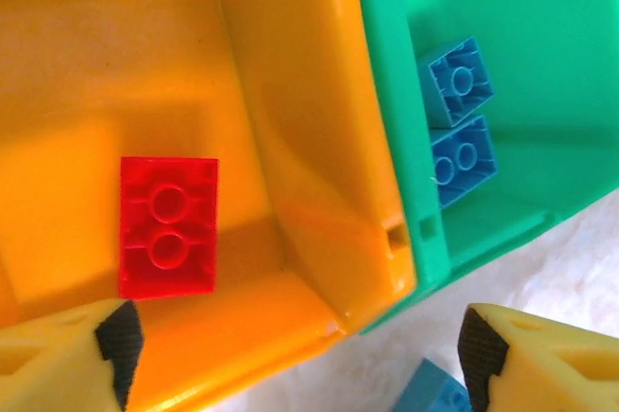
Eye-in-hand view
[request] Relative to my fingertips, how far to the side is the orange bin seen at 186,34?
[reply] I'd say 4.3 cm left.
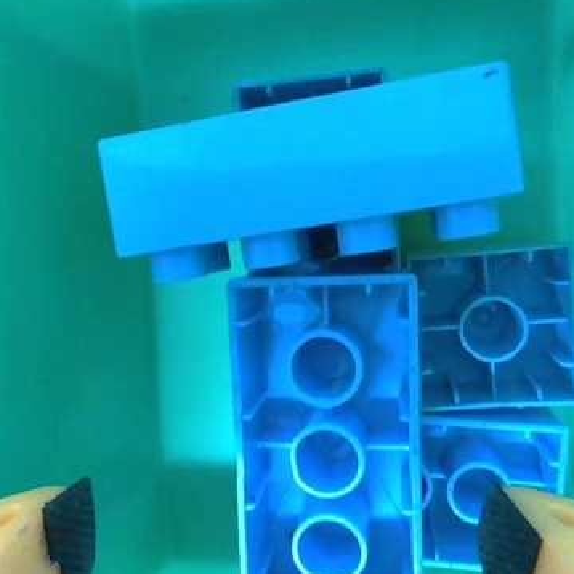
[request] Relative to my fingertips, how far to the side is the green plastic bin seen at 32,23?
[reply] I'd say 4.6 cm left.
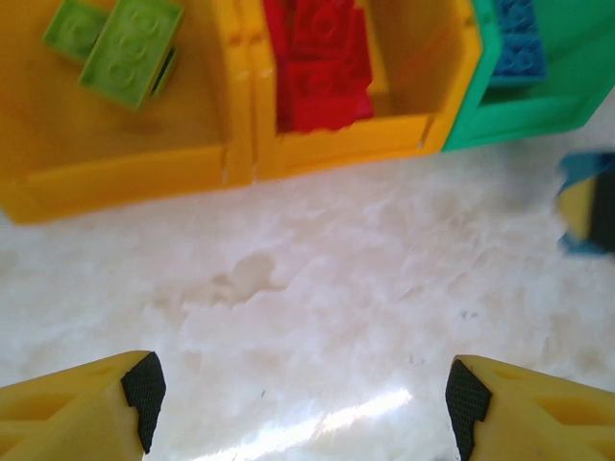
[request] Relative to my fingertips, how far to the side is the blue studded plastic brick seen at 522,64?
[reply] I'd say 15.3 cm right.
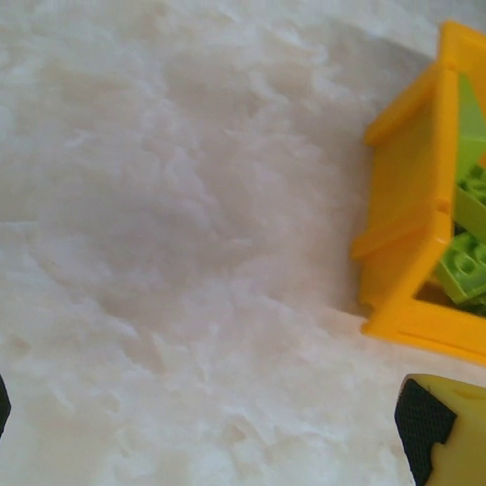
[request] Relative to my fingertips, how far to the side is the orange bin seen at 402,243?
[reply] I'd say 10.4 cm right.
